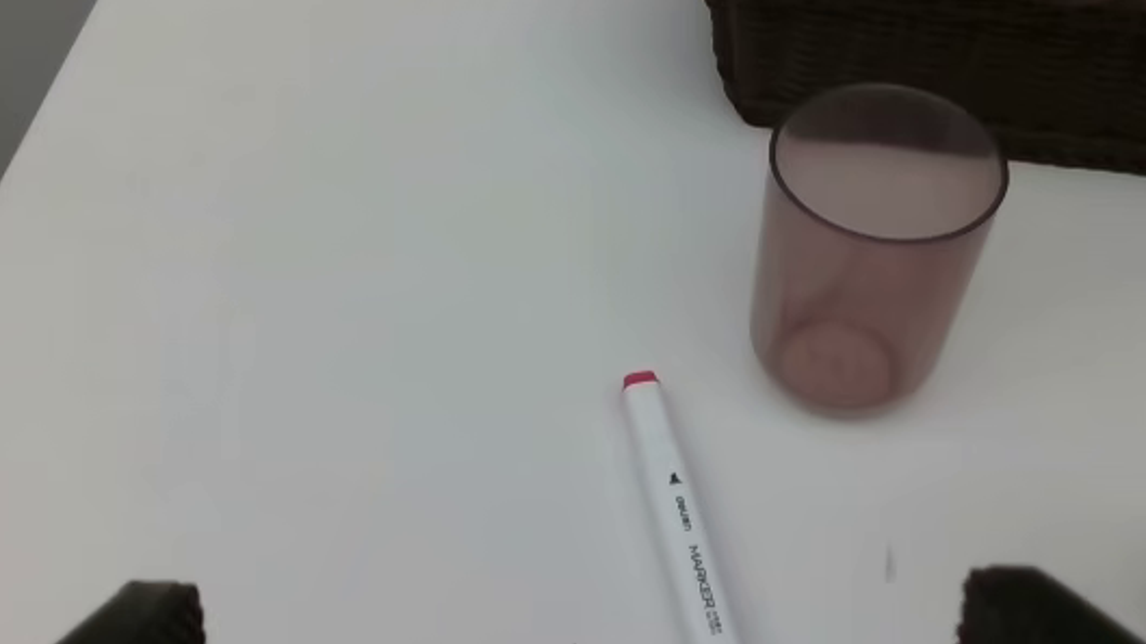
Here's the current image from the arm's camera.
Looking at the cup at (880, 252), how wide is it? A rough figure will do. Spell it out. Sixty millimetres.
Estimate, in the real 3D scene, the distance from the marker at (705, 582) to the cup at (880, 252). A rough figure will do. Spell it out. One hundred millimetres.
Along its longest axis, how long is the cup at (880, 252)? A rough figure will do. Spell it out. One hundred millimetres.
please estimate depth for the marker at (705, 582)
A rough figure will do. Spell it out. Three hundred fifty-eight millimetres.
